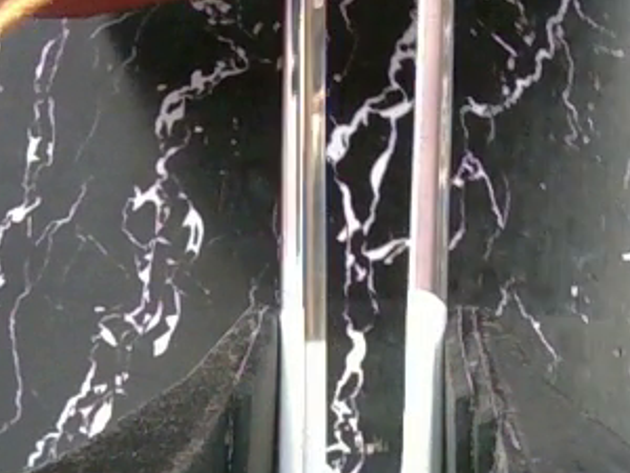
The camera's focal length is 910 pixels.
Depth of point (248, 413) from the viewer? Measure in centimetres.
Approximately 10.2 cm
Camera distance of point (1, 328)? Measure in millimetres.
Approximately 515 mm
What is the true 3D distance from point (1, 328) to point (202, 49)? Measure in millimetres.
Approximately 188 mm
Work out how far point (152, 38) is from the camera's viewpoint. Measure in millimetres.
Approximately 538 mm
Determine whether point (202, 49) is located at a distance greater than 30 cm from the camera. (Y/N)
Y
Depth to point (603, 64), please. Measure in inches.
Approximately 16.6 in
